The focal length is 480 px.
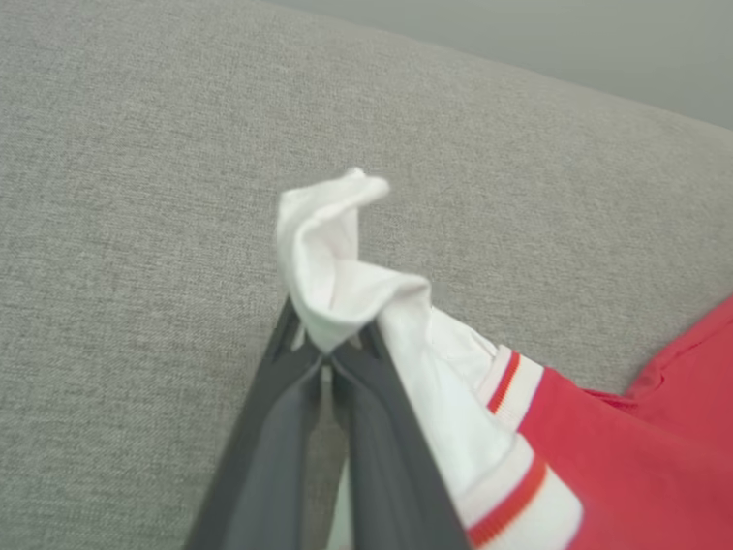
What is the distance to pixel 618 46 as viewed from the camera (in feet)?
2.025

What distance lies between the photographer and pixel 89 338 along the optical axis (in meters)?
0.138

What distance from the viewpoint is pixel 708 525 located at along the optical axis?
6.73 inches

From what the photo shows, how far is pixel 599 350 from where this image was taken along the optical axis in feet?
0.682

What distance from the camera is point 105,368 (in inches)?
5.34

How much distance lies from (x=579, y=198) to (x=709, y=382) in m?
0.109

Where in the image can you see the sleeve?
(337,255)

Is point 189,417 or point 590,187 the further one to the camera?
point 590,187

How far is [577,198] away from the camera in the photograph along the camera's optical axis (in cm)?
27.1

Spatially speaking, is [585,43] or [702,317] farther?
[585,43]

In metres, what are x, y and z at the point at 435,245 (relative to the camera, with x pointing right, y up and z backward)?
(0.029, 0.013, -0.212)

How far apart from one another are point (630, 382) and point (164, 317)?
183 millimetres

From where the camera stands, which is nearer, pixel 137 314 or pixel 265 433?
pixel 265 433

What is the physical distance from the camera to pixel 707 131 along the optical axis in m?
0.444

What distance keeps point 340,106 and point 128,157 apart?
0.387 ft

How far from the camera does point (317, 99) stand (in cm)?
25.2

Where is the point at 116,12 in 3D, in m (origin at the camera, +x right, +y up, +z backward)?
(-0.145, 0.154, -0.251)

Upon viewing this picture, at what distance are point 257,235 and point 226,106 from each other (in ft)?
0.275
